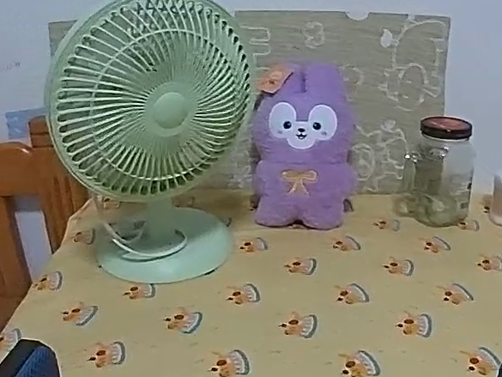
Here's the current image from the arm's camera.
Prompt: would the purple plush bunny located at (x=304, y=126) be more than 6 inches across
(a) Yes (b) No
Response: b

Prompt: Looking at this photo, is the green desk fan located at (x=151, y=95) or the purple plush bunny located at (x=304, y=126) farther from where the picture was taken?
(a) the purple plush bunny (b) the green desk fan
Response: a

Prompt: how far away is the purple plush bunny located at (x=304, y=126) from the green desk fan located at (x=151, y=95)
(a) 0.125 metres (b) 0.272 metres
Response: b

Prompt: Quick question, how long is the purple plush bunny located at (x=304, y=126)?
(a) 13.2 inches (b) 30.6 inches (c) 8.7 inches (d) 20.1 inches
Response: c

